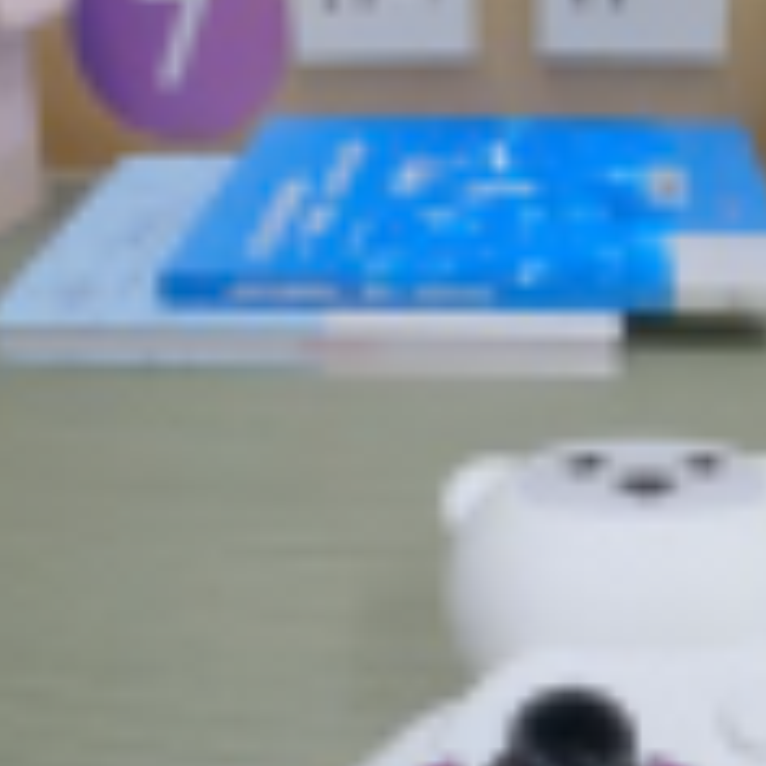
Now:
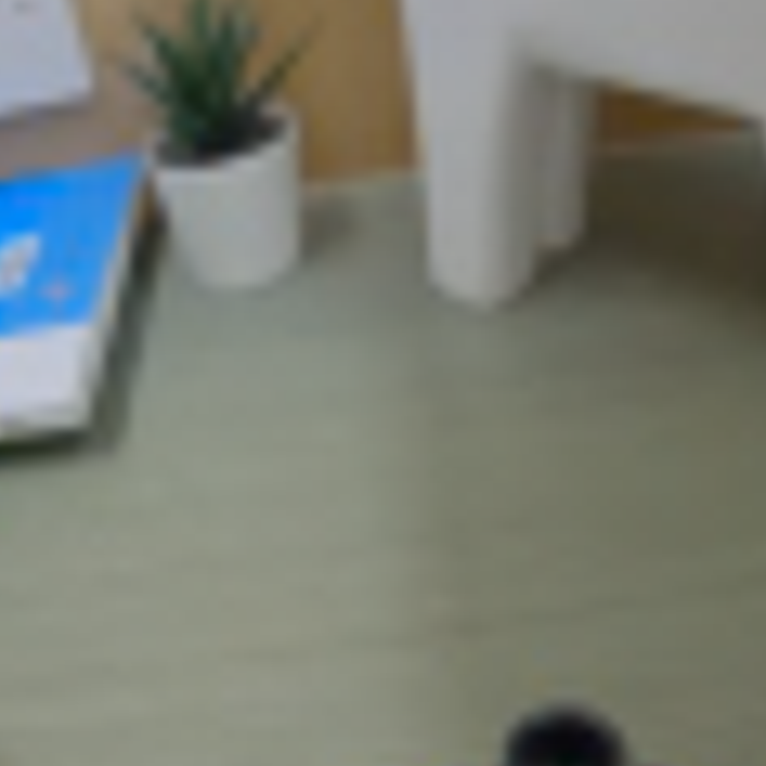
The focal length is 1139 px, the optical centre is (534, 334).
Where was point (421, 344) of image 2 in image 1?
out of view
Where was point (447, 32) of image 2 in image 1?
out of view
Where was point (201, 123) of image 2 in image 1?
out of view
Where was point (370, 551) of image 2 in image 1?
out of view
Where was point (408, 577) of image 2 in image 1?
out of view
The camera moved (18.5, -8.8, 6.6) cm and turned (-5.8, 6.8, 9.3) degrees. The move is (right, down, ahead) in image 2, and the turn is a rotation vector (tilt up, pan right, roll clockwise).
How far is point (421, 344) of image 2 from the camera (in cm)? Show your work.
Same point in image 1: out of view, so can't triangulate
Depth by eye ≈ 39.7 cm
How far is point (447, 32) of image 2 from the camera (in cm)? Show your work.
Same point in image 1: out of view, so can't triangulate
Depth by eye ≈ 34.9 cm
